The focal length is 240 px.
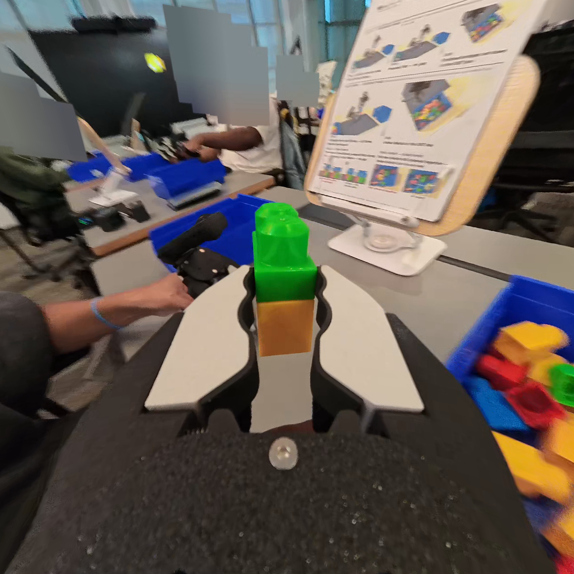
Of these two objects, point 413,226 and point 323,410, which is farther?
point 413,226

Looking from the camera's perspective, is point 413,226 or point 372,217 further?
point 372,217

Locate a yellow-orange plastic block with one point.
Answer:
[285,329]

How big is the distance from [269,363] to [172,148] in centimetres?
157.1

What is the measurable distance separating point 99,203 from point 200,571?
59.93 inches

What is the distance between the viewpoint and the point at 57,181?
64.38 inches

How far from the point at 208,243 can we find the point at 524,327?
54.3 cm

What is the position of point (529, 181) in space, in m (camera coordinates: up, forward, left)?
(0.607, 1.380, -1.387)

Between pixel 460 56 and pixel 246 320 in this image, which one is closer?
pixel 246 320

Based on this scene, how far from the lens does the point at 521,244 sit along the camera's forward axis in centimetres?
50.5

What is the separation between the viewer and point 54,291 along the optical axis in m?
2.120

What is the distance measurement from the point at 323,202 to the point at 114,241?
69.2cm

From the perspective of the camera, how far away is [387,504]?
0.043 m

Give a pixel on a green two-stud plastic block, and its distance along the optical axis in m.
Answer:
[282,260], 0.118 m

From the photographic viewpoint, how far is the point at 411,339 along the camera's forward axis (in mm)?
81

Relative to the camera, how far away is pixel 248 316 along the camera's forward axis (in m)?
0.104

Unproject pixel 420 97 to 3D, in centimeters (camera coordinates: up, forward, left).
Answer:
(30.0, 38.0, -21.1)

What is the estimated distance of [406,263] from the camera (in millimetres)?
507

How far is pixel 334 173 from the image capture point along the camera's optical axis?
0.501 meters

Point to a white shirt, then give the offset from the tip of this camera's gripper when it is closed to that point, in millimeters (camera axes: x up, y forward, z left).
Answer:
[256,160], offset (749, 1303, 183)

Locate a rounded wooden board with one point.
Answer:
(496, 143)
